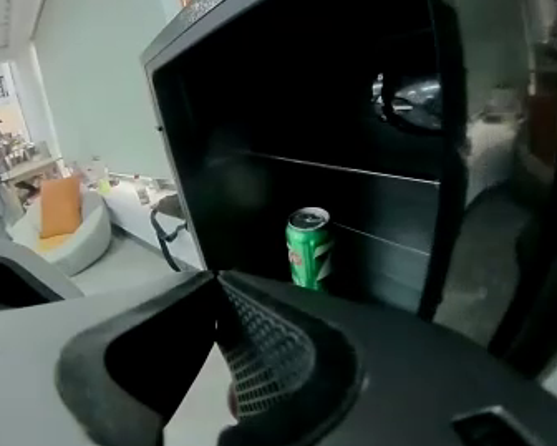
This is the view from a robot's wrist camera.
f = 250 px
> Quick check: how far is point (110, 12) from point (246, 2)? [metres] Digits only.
1.50
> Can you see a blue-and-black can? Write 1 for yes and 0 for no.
0
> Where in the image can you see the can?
(309, 244)
